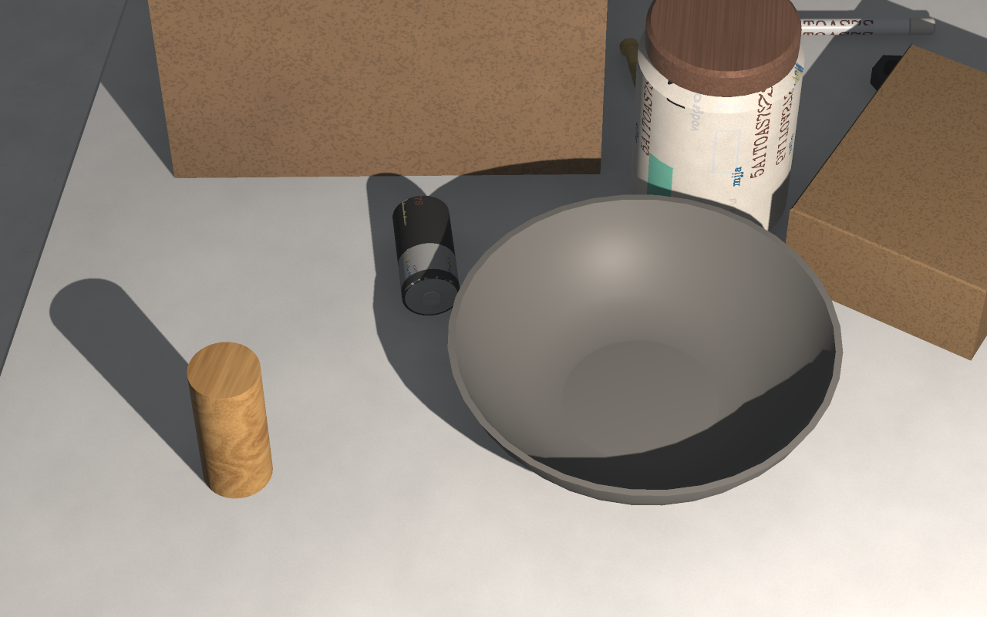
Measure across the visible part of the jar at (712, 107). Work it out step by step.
Physical size: about 7.1 cm
Endpoints: (634, 97), (797, 118)
Size in the image = sqrt((797 - 634)^2 + (118 - 97)^2) = 164 px
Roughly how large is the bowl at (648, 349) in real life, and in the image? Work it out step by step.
Physical size: about 16.4 cm
Endpoints: (448, 349), (842, 349)
Size in the image = 842 - 448 = 394 px
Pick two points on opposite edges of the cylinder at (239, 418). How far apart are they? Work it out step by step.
Physical size: about 2.9 cm
Endpoints: (195, 424), (266, 415)
Size in the image = sqrt((266 - 195)^2 + (424 - 415)^2) = 72 px
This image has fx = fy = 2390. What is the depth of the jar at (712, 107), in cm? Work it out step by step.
Depth = focal length * physical size / size in the image = 2390 * 7.1 / 164 = 103.5 cm
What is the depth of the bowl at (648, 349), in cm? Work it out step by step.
Depth = focal length * physical size / size in the image = 2390 * 16.4 / 394 = 99.5 cm
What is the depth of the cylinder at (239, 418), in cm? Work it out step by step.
Depth = focal length * physical size / size in the image = 2390 * 2.9 / 72 = 96.3 cm
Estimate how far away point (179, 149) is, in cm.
111.0
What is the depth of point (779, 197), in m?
1.083
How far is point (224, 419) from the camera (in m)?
0.962
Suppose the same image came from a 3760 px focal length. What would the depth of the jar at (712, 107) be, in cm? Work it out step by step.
Depth = focal length * physical size / size in the image = 3760 * 7.1 / 164 = 162.8 cm
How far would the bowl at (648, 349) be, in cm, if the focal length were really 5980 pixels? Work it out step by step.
Depth = focal length * physical size / size in the image = 5980 * 16.4 / 394 = 248.9 cm
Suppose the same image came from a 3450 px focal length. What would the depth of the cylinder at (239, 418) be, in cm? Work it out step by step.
Depth = focal length * physical size / size in the image = 3450 * 2.9 / 72 = 139.0 cm
